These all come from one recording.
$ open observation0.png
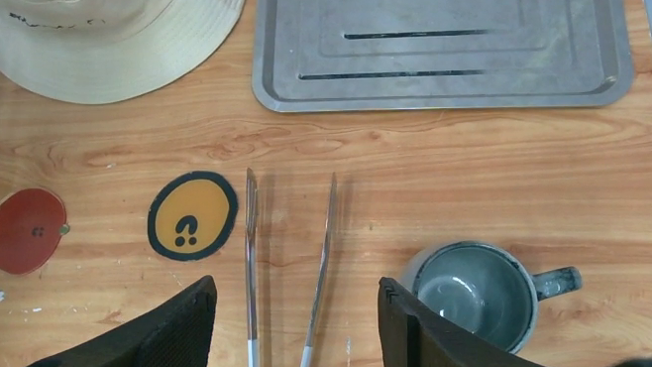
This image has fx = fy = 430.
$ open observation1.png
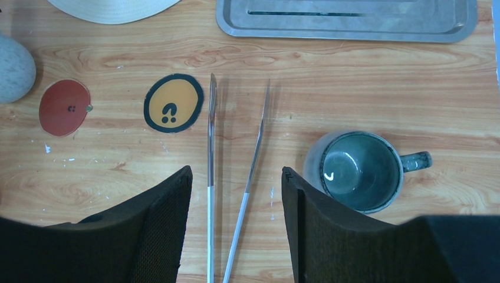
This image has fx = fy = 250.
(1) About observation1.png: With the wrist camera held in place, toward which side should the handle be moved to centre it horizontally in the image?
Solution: left
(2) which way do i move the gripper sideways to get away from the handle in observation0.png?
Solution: left
